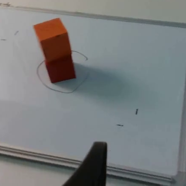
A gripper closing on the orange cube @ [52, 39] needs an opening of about 1.9 in.
